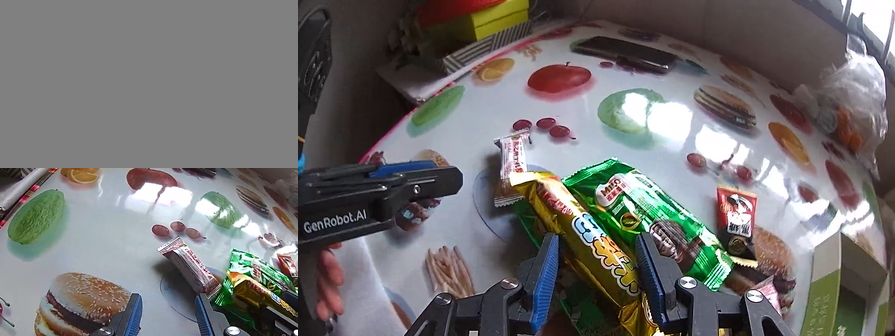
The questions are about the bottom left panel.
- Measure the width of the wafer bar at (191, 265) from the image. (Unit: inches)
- About 0.9 inches.
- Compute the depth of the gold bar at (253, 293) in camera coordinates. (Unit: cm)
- About 14.7 centimetres.
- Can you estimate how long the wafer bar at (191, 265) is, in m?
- About 0.072 metres.
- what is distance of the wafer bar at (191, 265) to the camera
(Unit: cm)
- About 16.2 centimetres.
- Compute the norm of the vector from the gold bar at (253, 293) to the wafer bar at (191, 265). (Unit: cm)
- About 6.8 centimetres.
